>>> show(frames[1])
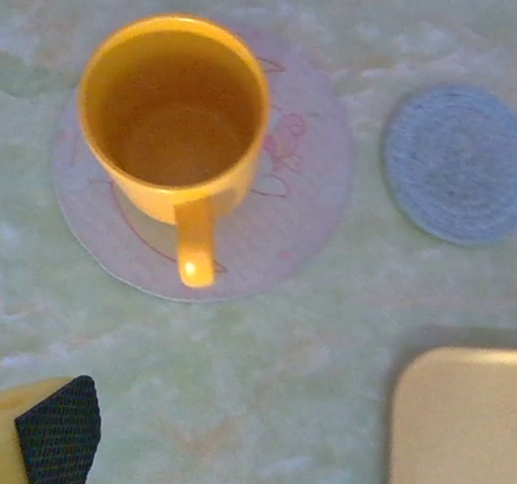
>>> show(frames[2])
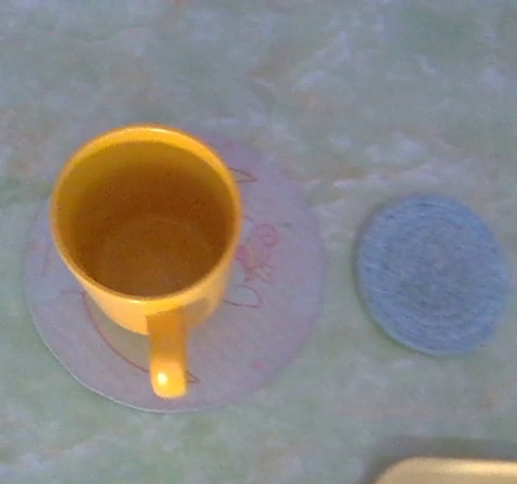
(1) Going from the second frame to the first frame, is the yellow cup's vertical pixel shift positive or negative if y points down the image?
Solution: negative
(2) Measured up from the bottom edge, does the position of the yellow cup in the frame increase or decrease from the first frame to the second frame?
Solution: decrease
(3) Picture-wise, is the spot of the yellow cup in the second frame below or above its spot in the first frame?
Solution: below
